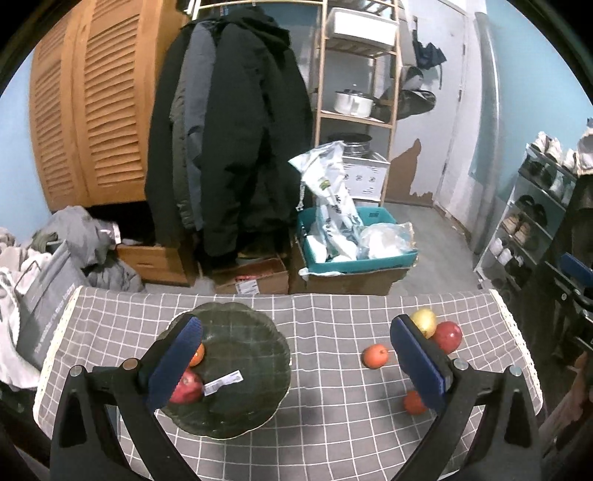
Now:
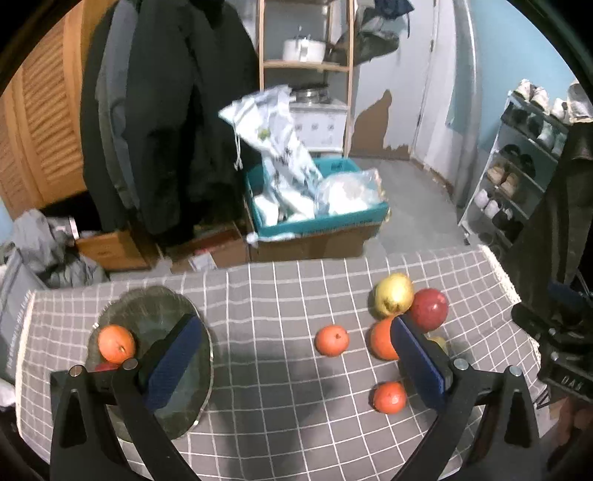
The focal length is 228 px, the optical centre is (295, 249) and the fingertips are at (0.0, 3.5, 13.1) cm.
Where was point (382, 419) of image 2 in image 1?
[409, 418]
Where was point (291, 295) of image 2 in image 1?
[344, 320]
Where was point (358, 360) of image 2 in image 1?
[393, 373]
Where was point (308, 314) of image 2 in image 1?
[356, 336]
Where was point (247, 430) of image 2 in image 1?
[310, 422]
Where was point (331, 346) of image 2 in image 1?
[376, 360]
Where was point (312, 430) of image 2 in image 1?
[358, 424]
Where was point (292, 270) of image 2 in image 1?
[345, 301]
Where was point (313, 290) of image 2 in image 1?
[360, 318]
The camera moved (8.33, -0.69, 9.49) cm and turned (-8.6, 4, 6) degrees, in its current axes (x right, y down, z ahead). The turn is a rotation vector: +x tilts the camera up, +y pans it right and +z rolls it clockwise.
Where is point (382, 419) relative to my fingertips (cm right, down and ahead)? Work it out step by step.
In image 1: (409, 418)
Lens distortion: too large to triangulate
Depth ~ 23.0 cm
Right of the camera ~ 12.0 cm
Down from the camera ~ 23.2 cm
Offset = (right, down, depth) - fingertips = (12.0, 23.2, 23.0) - (0.0, 3.5, 13.1) = (12.0, 19.7, 9.9) cm
Between the fingers? no
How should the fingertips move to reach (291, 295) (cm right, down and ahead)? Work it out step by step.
In image 1: (344, 320)
Lens distortion: too large to triangulate
Depth ~ 35.6 cm
Right of the camera = (x - centre x) * depth / focal length = (291 - 295) * 35.6 / 228 = -0.6 cm
Down from the camera = (y - centre y) * depth / focal length = (295 - 249) * 35.6 / 228 = 7.2 cm
Offset = (right, down, depth) - fingertips = (-0.6, 7.2, 35.6) - (0.0, 3.5, 13.1) = (-0.6, 3.7, 22.5) cm
Between the fingers? no
